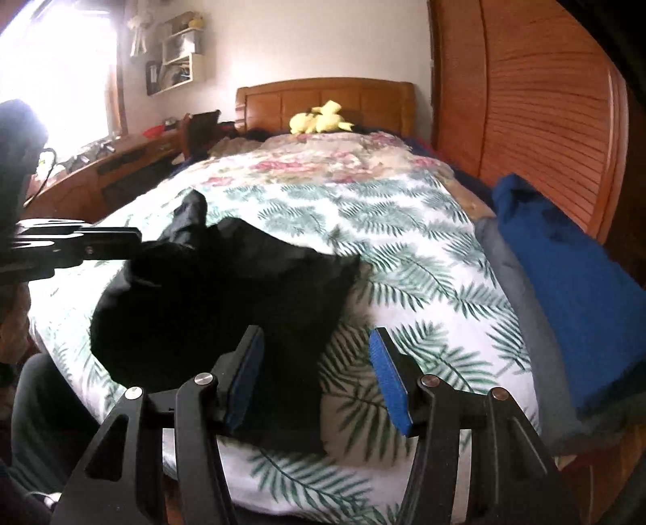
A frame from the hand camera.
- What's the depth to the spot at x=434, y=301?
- Depth: 30.7 cm.
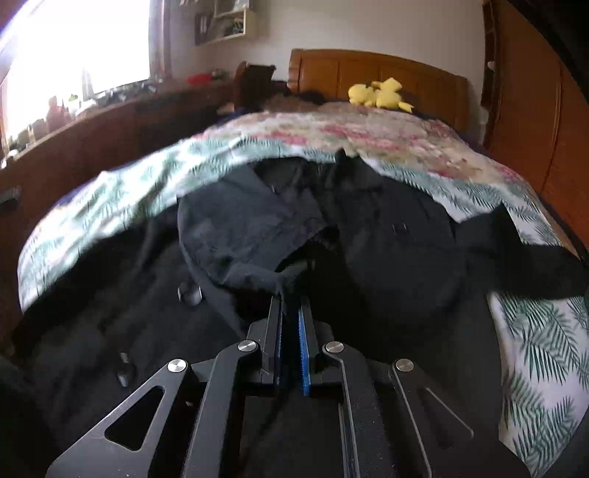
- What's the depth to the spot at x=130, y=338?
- Depth: 15.1 cm.
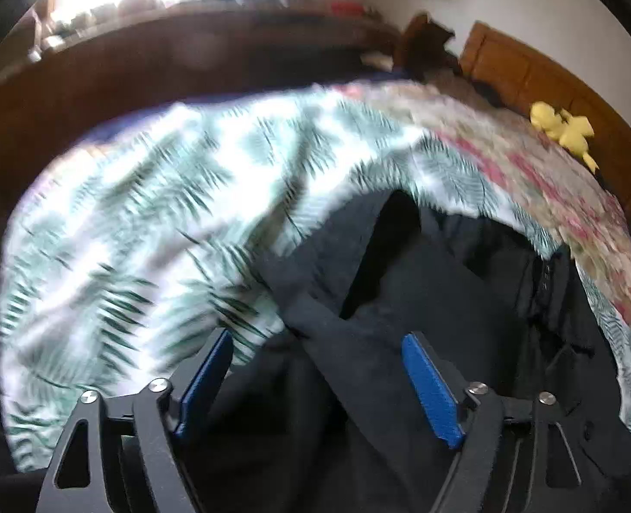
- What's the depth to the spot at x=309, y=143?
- Depth: 34.0 cm.
